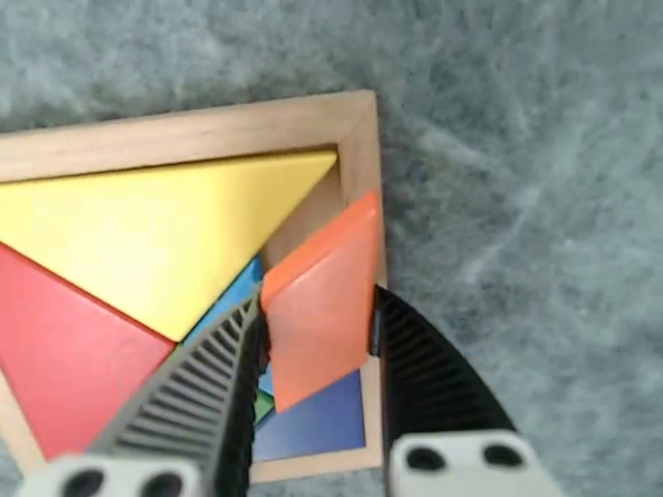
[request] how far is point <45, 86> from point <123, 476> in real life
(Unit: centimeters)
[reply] 9.5 centimetres
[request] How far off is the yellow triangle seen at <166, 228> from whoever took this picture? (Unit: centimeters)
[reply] 12.2 centimetres
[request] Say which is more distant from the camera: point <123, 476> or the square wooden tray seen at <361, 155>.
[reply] The square wooden tray seen at <361, 155>
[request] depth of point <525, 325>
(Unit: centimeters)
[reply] 14.1 centimetres
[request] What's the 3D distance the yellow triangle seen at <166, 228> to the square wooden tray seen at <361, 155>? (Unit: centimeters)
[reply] 5.3 centimetres
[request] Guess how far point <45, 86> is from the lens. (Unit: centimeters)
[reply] 11.7 centimetres
